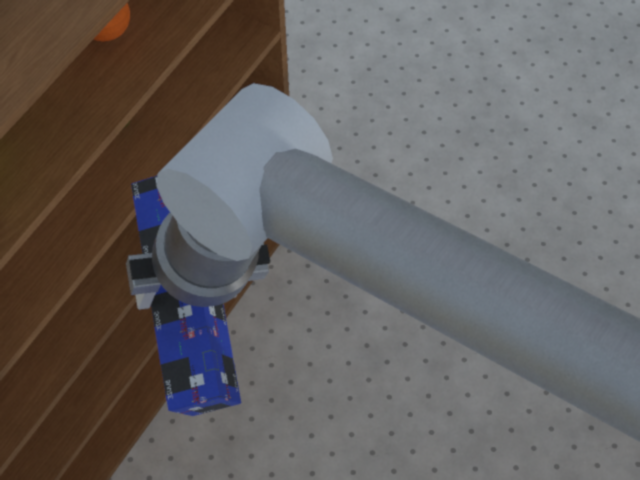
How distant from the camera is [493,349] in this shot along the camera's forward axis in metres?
0.612

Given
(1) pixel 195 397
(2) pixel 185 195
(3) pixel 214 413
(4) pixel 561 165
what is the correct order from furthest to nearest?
(4) pixel 561 165, (3) pixel 214 413, (1) pixel 195 397, (2) pixel 185 195

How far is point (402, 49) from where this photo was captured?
2163mm

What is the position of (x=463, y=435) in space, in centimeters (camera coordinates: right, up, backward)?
(21.2, -28.8, -174.8)

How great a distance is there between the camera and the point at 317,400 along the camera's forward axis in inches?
70.17

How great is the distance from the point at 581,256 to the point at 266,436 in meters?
0.589

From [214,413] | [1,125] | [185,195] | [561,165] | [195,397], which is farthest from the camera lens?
[561,165]

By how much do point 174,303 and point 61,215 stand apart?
0.551 meters

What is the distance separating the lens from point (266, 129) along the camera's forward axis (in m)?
0.675

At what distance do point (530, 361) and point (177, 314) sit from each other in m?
0.363

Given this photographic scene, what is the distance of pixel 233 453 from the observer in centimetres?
173.8

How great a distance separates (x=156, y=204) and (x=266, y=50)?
0.670 meters

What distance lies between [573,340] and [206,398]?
35.8 centimetres

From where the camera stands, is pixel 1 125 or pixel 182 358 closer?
pixel 182 358

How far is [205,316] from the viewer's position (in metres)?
0.886

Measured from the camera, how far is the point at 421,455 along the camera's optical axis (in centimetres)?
173.2

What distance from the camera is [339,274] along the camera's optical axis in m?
0.661

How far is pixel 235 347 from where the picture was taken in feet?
6.015

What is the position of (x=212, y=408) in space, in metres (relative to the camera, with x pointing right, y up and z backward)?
(-0.082, -0.128, -0.902)

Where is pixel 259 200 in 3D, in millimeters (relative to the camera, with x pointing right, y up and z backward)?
(-34, 22, -666)

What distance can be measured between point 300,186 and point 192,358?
26.6 cm

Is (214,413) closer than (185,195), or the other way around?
(185,195)
